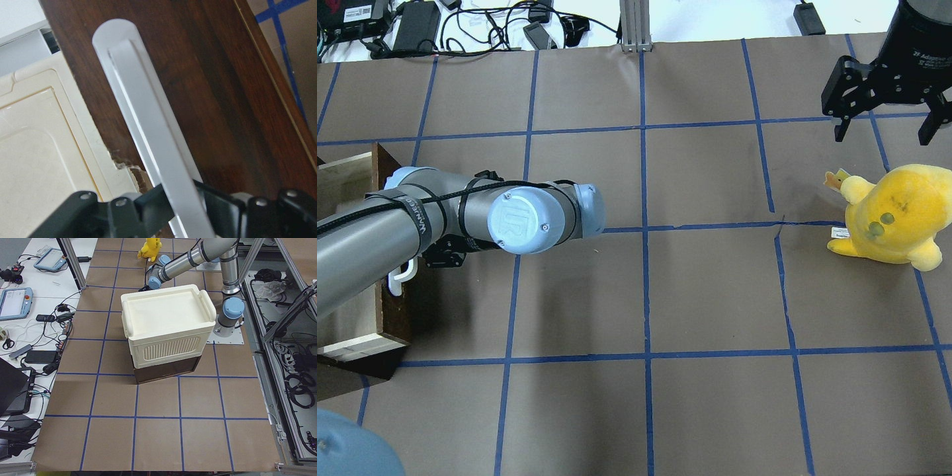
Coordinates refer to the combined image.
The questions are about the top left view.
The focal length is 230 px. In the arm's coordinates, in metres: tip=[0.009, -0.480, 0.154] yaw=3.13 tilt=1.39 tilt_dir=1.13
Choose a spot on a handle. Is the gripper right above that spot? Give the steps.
Handle: at (148, 134)
Going straight down, the gripper lands at: (191, 169)
Error right in the picture ≈ -0.025 m
Error up in the picture ≈ 0.044 m
Picture right, in the arm's axes = (cos(yaw), sin(yaw)) = (cos(3.13), sin(3.13)) = (-1.000, 0.012)
Picture up, in the arm's axes = (-sin(yaw), cos(yaw)) = (-0.012, -1.000)
Move = error right × picture right + error up × picture up = -0.025 × (-1.000, 0.012) + 0.044 × (-0.012, -1.000) = (0.024, -0.044) m
New position = tip + move = (0.009, -0.480) + (0.024, -0.044) = (0.033, -0.524) m
Length of the move = √(0.024² + (-0.044)²) = 0.050 m
Lined up (within 0.02 m)? 0.050 ≥ 0.02, so no
